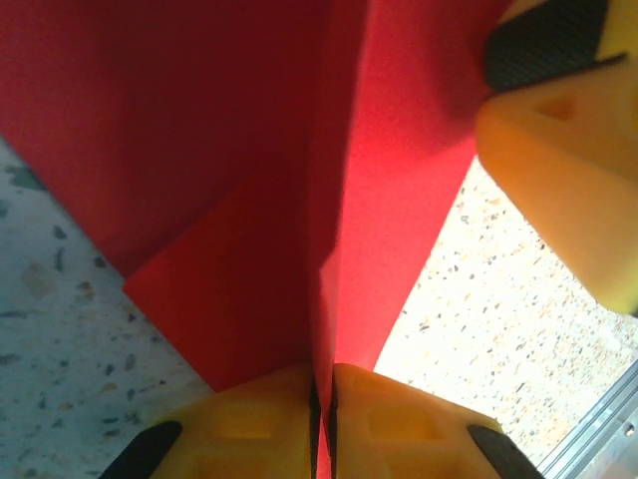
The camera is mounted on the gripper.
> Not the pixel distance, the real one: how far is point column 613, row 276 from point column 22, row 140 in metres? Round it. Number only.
0.09
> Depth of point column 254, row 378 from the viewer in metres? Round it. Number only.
0.08
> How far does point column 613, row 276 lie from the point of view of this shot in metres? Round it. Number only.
0.06
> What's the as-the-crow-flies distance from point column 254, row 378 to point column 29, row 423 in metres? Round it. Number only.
0.04
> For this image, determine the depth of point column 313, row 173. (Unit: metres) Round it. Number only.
0.07
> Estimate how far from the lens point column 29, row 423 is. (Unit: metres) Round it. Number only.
0.06
